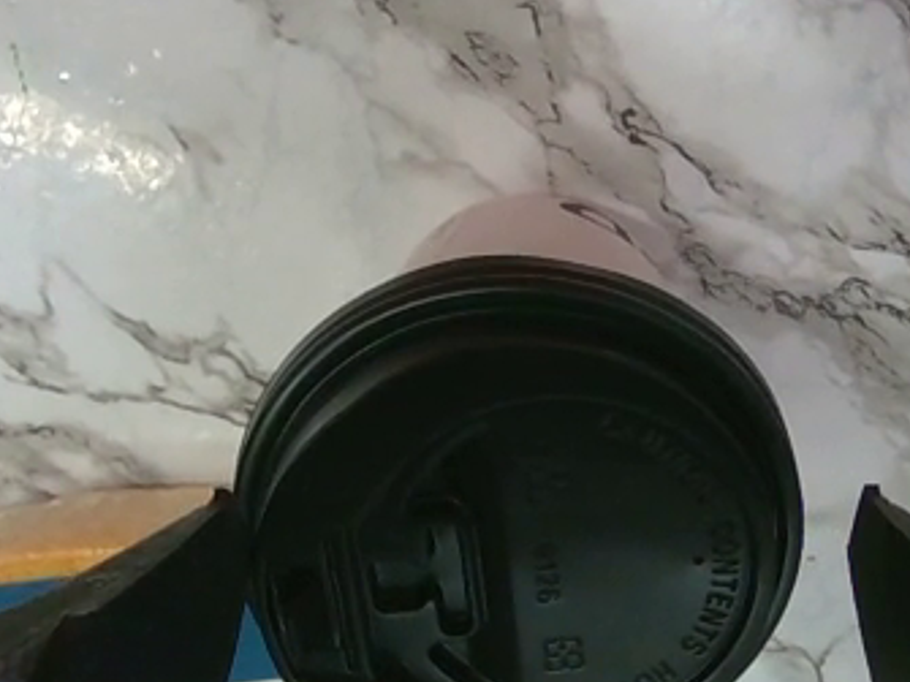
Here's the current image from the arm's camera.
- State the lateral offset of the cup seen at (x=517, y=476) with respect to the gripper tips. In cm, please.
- Left by 0.3 cm
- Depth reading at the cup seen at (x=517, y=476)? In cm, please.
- 13.9 cm
